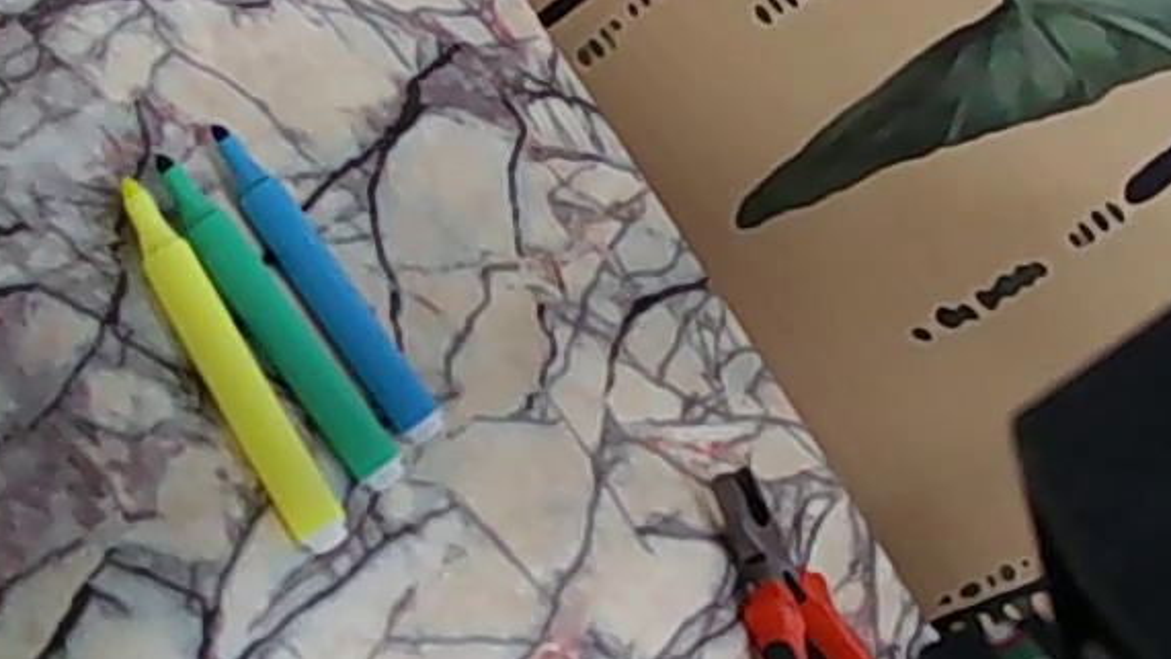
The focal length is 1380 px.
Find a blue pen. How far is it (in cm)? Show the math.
Position in the image: (345, 317)
Edges: (214, 127), (428, 436)
Size in the image = √((428 − 214)² + (436 − 127)²) = 376 px
Physical size ≈ 12.2 cm
Distance from the camera = focal length × physical size ÷ size in the image = 1380 × 12.2 ÷ 376 = 44.8 cm
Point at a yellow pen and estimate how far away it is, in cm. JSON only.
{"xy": [218, 354], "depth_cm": 37.7}
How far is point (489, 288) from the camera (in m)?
0.53
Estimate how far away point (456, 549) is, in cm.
43.9
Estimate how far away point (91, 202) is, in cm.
37.7
